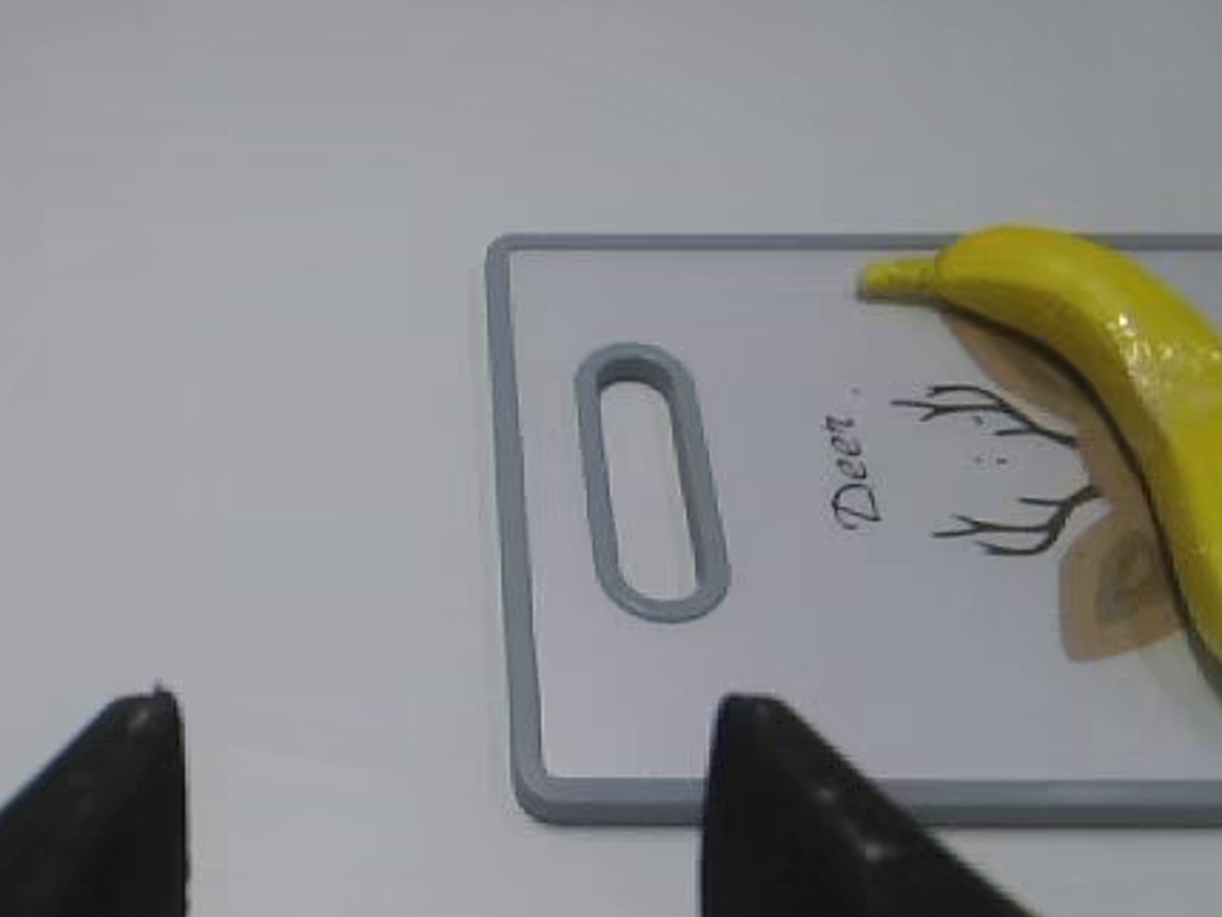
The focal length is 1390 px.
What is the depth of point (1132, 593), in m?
0.41
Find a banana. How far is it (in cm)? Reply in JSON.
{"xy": [1180, 400], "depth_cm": 41.8}
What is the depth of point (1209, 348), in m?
0.43
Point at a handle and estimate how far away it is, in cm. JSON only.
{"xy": [648, 365], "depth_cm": 47.3}
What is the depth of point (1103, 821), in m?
0.37
